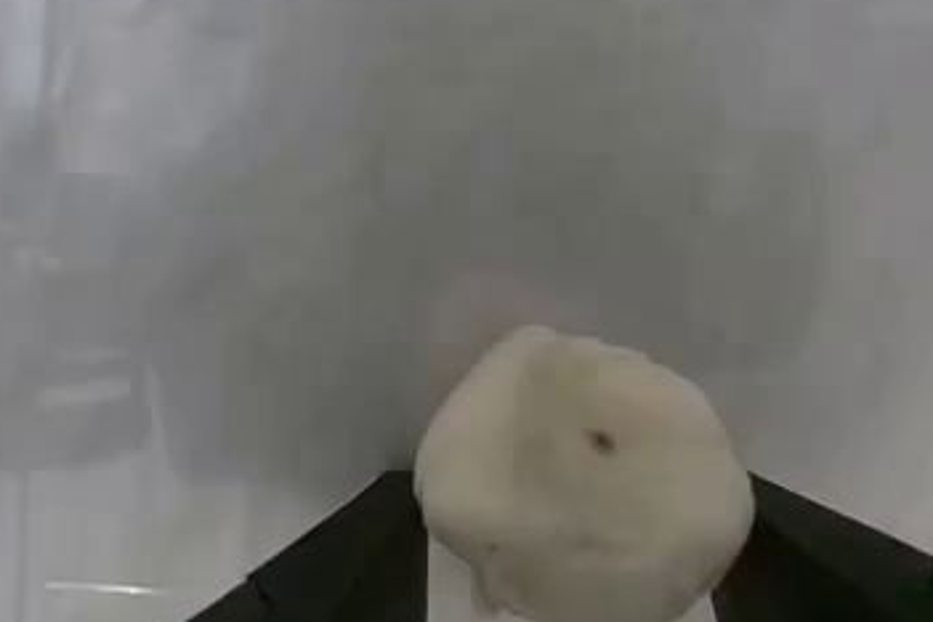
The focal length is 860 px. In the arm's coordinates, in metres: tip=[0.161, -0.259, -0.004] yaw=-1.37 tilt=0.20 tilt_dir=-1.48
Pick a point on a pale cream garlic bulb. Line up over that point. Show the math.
Pale cream garlic bulb: at (578, 474)
Going straight down, the gripper lands at: (557, 513)
Offset right in the picture: about -0.004 m
Offset up in the picture: about 0.016 m
Picture right, in the arm's axes = (cos(yaw), sin(yaw)) = (cos(-1.37), sin(-1.37)) = (0.199, -0.980)
Picture up, in the arm's axes = (-sin(yaw), cos(yaw)) = (0.980, 0.199)
Move = offset right * picture right + offset up * picture up = -0.004 * (0.199, -0.980) + 0.016 * (0.980, 0.199) = (0.015, 0.007) m
New position = tip + move = (0.161, -0.259) + (0.015, 0.007) = (0.176, -0.252) m
Length of the move = sqrt(0.015^2 + 0.007^2) = 0.017 m
Already lined up (within 0.02 m)? 0.017 < 0.02, so yes
